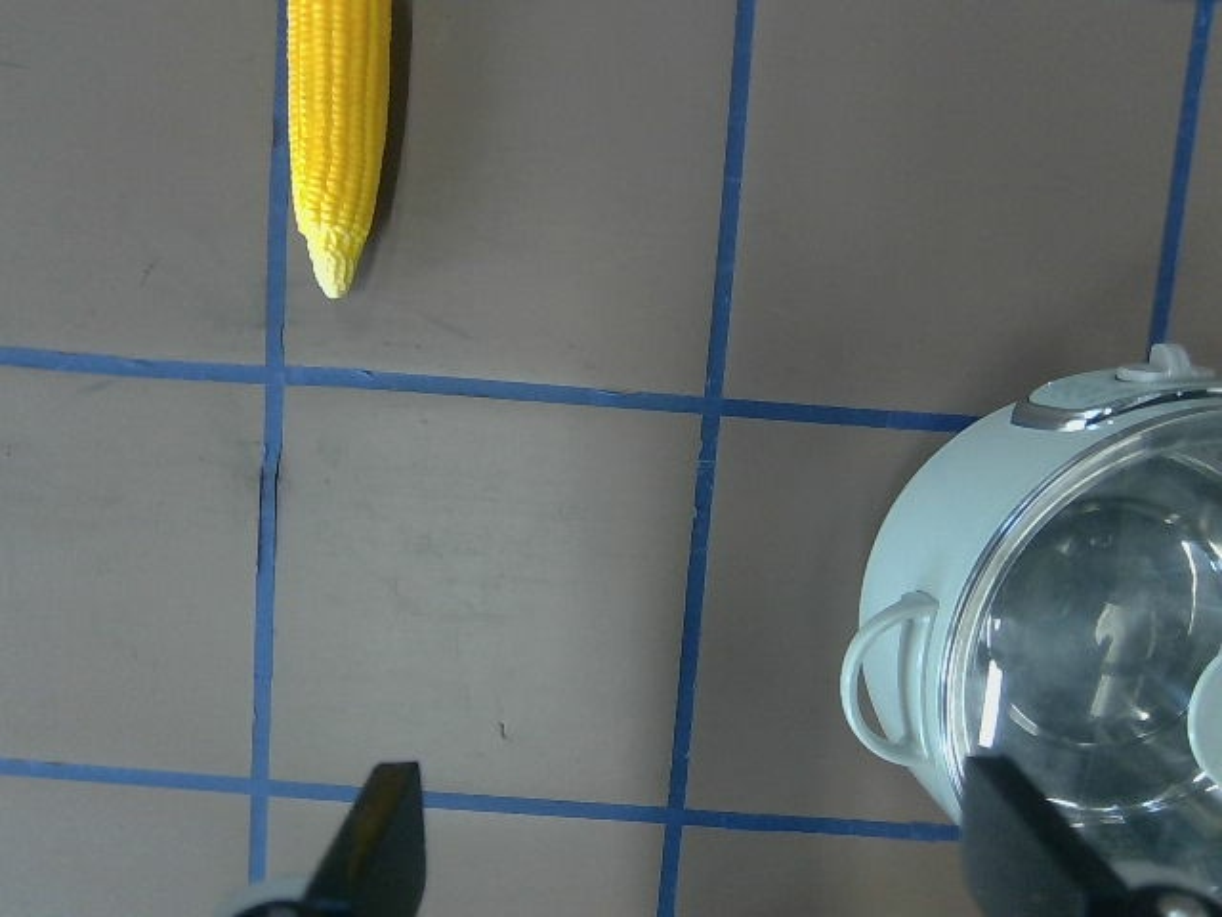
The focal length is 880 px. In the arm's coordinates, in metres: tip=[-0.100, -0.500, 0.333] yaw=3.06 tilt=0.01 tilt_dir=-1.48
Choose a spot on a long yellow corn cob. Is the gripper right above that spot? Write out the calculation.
Long yellow corn cob: at (337, 37)
Where the gripper would land: (640, 508)
Error right in the image ≈ -0.145 m
Error up in the image ≈ 0.235 m
Image right, in the arm's axes = (cos(yaw), sin(yaw)) = (cos(3.06), sin(3.06)) = (-0.997, 0.082)
Image up, in the arm's axes = (-sin(yaw), cos(yaw)) = (-0.082, -0.997)
Move = error right × image right + error up × image up = -0.145 × (-0.997, 0.082) + 0.235 × (-0.082, -0.997) = (0.125, -0.246) m
Goal = tip + move = (-0.100, -0.500) + (0.125, -0.246) = (0.025, -0.746) m
Length of the move = √(0.125² + (-0.246)²) = 0.276 m
Lined up (within 0.02 m)? 0.276 ≥ 0.02, so no
